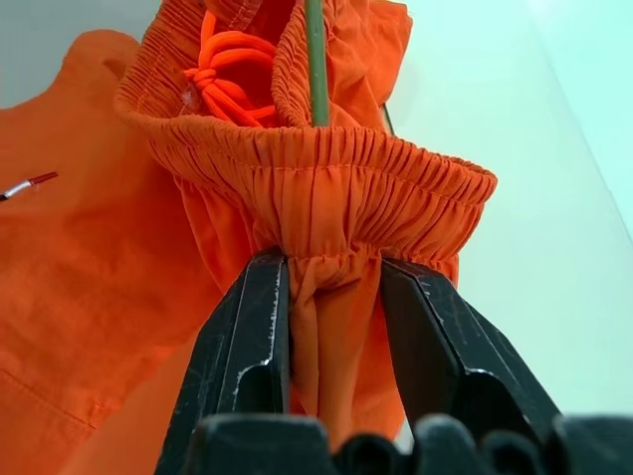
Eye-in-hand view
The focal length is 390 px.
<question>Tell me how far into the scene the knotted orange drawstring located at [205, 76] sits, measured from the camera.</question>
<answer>The depth is 13.3 cm.</answer>
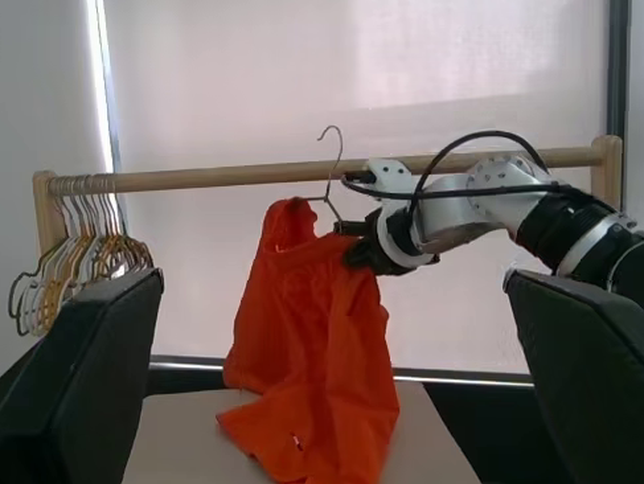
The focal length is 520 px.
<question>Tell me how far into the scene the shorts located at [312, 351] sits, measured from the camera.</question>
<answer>The depth is 66.0 cm.</answer>
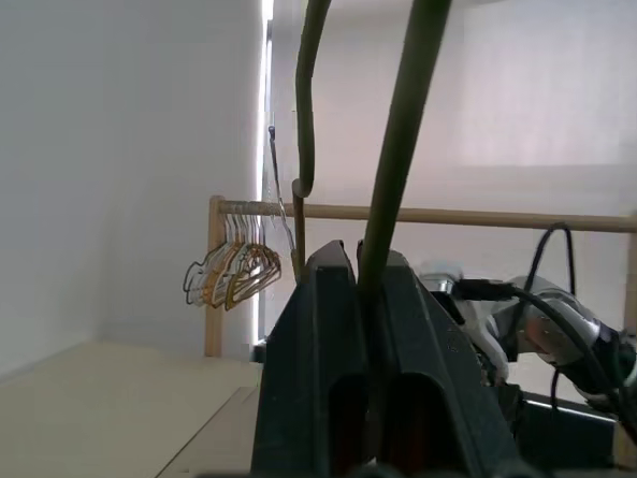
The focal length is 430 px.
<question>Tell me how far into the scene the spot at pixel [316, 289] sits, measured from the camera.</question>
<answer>The depth is 7.1 cm.</answer>
